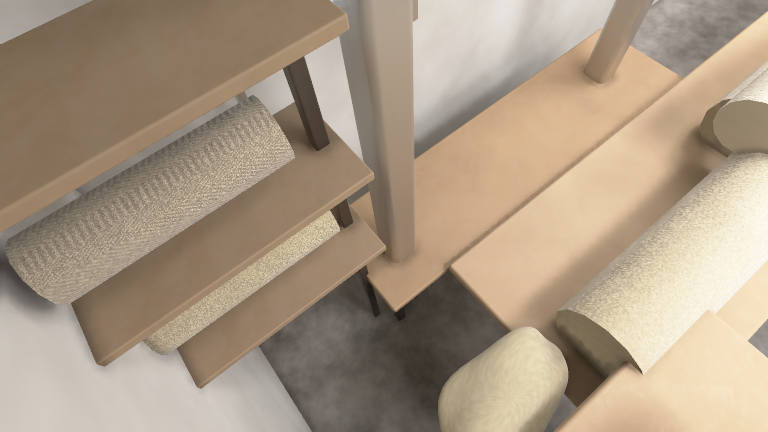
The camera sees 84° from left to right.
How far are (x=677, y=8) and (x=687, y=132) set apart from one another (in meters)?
2.170

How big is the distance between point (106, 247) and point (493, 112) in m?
1.948

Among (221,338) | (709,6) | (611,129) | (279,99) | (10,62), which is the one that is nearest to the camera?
(10,62)

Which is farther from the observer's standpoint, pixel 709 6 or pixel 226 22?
pixel 709 6

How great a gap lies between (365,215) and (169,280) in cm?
118.8

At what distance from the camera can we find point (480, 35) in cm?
228.1

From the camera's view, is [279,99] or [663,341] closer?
[663,341]

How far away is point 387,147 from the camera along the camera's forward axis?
1166mm

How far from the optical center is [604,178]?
1.989 meters

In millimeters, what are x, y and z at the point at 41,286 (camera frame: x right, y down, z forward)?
(-601, 124, 752)

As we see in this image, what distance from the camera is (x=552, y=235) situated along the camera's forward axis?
6.157ft

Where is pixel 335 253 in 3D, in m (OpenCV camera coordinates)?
(-0.160, 0.123, 1.408)

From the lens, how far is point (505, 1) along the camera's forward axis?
2209 mm

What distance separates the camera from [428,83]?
2.287 m

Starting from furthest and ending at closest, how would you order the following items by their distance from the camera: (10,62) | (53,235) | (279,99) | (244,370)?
1. (244,370)
2. (279,99)
3. (53,235)
4. (10,62)

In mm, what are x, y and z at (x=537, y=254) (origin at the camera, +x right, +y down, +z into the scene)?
(660, 166, 1841)

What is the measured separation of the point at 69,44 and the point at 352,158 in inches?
22.57

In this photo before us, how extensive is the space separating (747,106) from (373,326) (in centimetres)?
199.1

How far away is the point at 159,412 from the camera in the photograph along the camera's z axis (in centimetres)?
95.4

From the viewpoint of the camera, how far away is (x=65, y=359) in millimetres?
774

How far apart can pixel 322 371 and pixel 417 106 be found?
1.573 metres

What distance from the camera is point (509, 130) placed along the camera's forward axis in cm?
221.5

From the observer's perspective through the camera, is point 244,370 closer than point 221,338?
No
